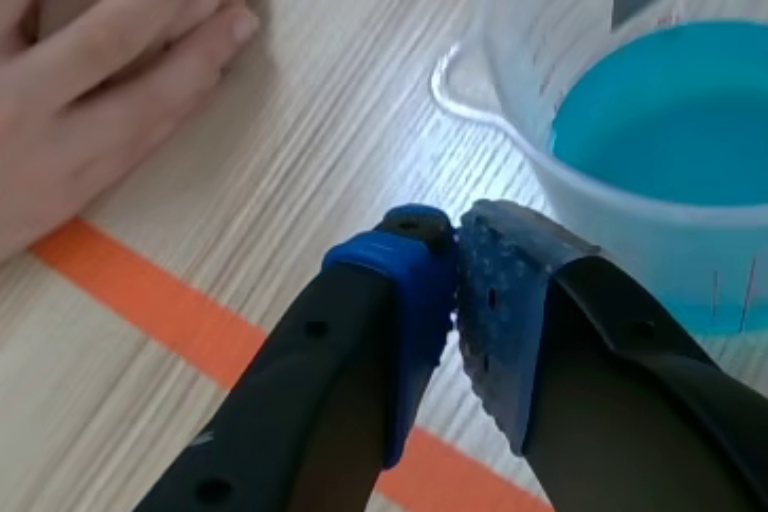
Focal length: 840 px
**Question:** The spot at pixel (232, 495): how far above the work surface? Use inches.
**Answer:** about 6.1 inches

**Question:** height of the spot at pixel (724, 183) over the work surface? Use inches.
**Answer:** about 0.6 inches

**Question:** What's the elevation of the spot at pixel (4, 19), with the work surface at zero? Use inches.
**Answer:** about 2.7 inches

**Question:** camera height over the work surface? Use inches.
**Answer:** about 8.5 inches

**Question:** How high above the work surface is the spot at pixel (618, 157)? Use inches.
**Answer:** about 0.7 inches

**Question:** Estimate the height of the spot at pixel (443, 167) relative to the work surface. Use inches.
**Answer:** about 0.0 inches

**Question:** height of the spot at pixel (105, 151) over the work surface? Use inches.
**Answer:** about 0.8 inches

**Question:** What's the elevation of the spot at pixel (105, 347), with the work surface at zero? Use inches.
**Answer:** about 0.0 inches

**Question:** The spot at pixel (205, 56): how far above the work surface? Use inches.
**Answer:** about 0.8 inches

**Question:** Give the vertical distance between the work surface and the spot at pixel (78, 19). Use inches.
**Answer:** about 2.3 inches

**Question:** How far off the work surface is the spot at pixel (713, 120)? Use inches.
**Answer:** about 0.7 inches

